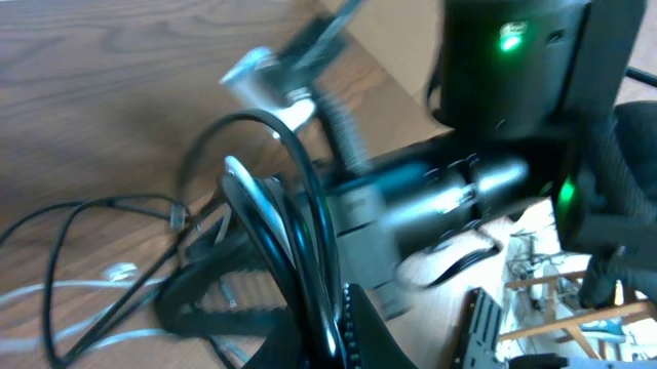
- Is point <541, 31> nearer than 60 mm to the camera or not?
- No.
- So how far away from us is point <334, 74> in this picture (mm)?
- About 702 mm.
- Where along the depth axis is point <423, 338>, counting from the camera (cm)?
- About 48.0 cm.
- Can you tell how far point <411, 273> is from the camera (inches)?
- About 21.0 in.
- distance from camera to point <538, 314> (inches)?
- About 79.5 in.
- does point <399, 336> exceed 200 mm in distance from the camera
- Yes.
